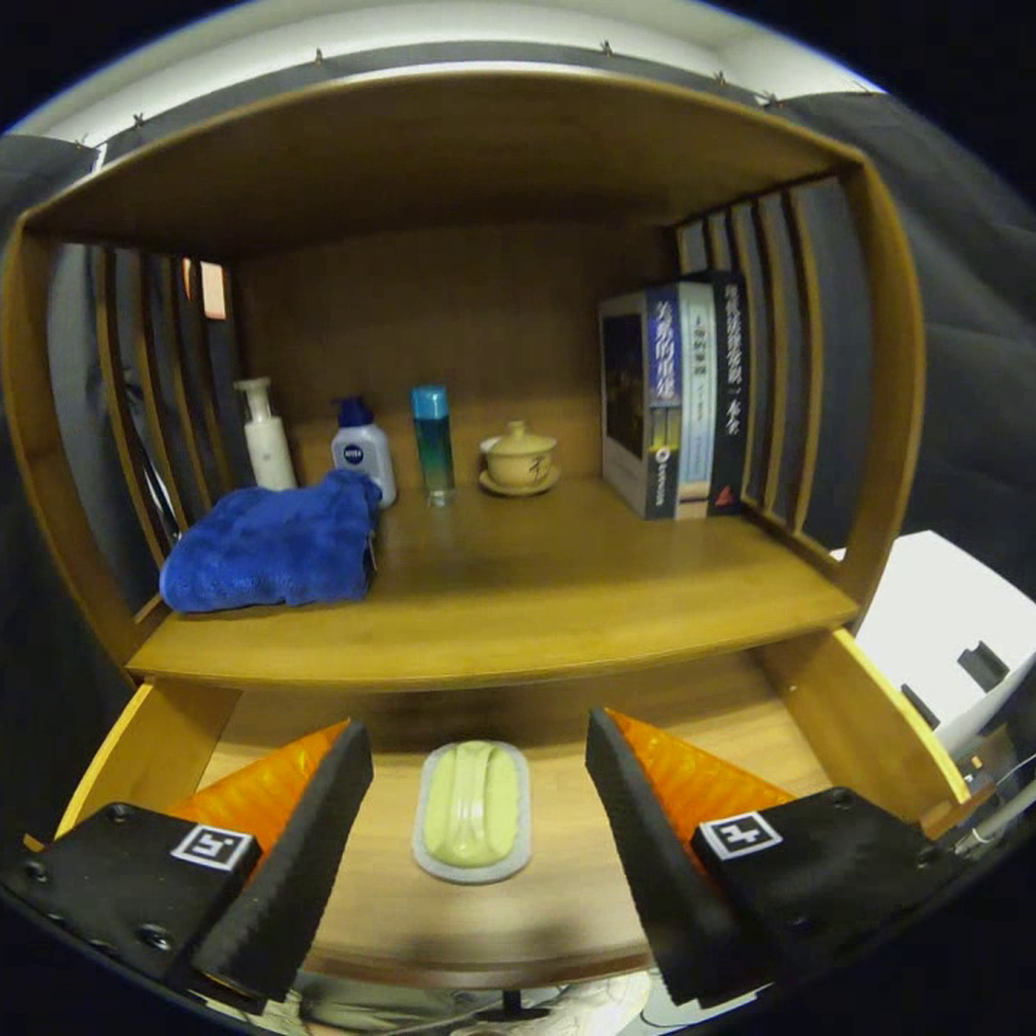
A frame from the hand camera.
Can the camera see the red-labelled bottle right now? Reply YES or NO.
NO
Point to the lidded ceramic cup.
column 520, row 461
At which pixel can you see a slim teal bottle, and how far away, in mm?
column 432, row 441, 482 millimeters
